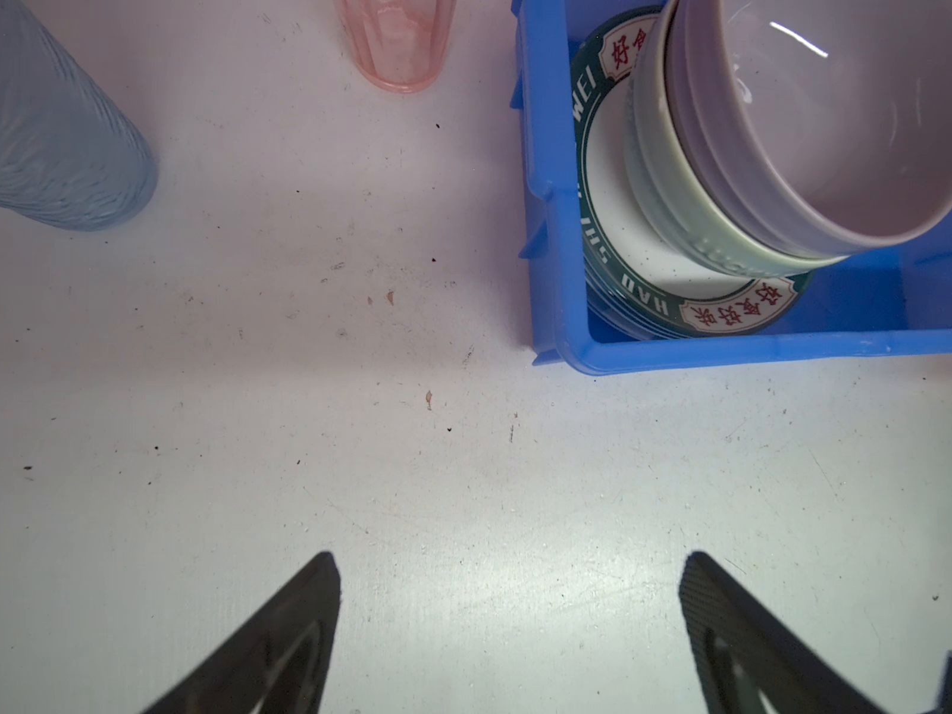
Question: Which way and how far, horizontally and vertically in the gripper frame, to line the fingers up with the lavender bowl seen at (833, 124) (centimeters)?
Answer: 18.3 centimeters right, 9.3 centimeters up

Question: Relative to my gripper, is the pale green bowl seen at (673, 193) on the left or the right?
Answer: Right

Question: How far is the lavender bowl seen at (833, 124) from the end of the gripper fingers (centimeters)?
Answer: 27.9 centimeters

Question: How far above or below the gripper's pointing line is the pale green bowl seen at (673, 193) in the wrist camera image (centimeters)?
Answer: 6.4 centimeters up

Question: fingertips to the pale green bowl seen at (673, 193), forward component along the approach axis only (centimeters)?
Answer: 14.0 centimeters

